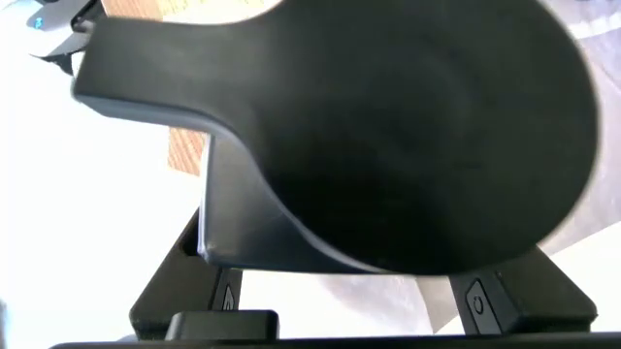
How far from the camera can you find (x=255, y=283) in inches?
8.36

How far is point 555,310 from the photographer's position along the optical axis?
68 mm
